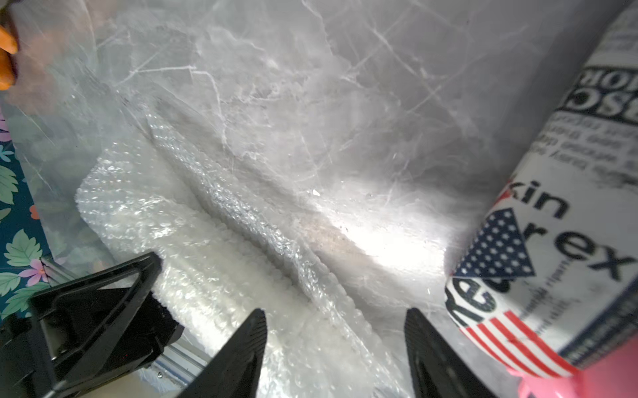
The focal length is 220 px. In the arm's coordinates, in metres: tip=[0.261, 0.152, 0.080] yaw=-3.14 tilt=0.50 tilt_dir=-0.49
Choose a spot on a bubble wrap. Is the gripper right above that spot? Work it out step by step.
Bubble wrap: pixel (143, 199)
Spot straight below the gripper: (374, 247)
Offset right in the image: about -0.184 m
Offset up in the image: about 0.022 m
Image right, in the arm's axes = (cos(yaw), sin(yaw)) = (cos(-3.14), sin(-3.14)) = (-1.000, -0.002)
Image up, in the arm's axes = (-sin(yaw), cos(yaw)) = (0.002, -1.000)
Move = offset right * image right + offset up * image up = -0.184 * (-1.000, -0.002) + 0.022 * (0.002, -1.000) = (0.184, -0.022) m
Target = tip + move = (0.261, 0.152) + (0.184, -0.022) = (0.445, 0.130) m
Distance to move = sqrt(0.184^2 + (-0.022)^2) = 0.185 m
Lined up (within 0.02 m)? 0.185 >= 0.02, so no
